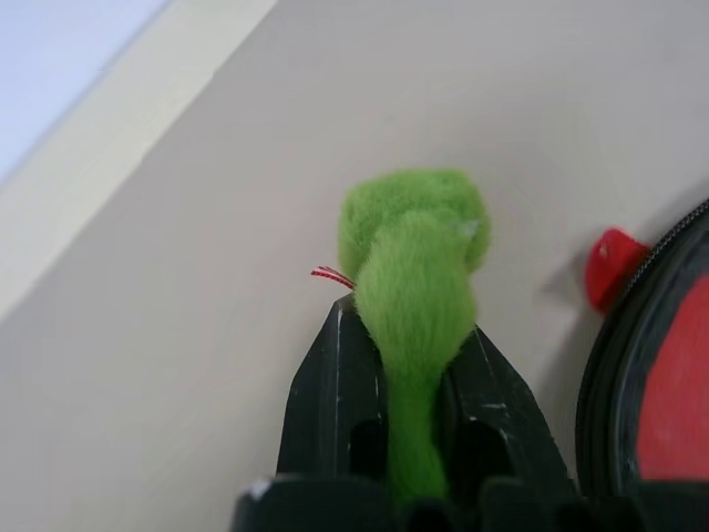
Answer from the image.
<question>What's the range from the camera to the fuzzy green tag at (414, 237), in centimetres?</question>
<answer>about 7.8 centimetres</answer>
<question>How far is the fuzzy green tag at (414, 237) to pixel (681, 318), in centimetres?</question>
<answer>about 9.0 centimetres</answer>
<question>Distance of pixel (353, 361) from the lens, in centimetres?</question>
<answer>about 6.9 centimetres</answer>
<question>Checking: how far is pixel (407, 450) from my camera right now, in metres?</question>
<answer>about 0.067 metres</answer>
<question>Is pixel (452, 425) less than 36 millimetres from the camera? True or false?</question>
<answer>false</answer>
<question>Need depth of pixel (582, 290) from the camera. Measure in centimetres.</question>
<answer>about 13.6 centimetres</answer>
